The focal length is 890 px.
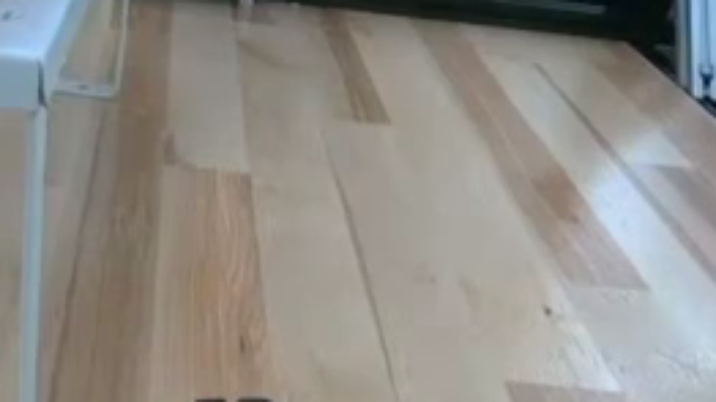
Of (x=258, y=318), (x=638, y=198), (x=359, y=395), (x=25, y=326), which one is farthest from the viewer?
(x=638, y=198)

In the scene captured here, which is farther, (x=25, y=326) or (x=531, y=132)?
(x=531, y=132)

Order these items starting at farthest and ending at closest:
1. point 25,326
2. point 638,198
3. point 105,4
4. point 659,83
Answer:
point 659,83 → point 105,4 → point 638,198 → point 25,326

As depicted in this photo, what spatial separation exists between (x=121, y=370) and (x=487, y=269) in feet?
0.603

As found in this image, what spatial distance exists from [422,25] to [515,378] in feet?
1.392

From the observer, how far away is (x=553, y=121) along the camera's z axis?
0.595 m

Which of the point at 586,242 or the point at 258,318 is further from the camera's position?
the point at 586,242

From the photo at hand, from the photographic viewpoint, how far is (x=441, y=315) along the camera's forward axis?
1.232 ft

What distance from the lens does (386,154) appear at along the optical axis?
0.503 metres

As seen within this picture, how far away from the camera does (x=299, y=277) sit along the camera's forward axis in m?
0.377

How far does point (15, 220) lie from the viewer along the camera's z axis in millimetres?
365

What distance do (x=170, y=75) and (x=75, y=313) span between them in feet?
0.828

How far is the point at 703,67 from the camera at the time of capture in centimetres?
70.6

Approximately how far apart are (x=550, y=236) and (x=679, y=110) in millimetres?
249

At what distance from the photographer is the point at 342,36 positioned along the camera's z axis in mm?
668

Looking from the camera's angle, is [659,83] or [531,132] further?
[659,83]

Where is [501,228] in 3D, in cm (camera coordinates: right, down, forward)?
(6.6, 1.4, 45.6)

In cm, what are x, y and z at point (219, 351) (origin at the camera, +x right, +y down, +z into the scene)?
(-5.1, 5.5, 32.2)

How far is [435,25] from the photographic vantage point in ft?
2.391

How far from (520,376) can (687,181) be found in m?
0.245

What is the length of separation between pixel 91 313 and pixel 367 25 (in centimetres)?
42.5

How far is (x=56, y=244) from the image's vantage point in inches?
14.01

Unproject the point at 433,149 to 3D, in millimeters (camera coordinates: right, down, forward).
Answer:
(39, -28, 523)
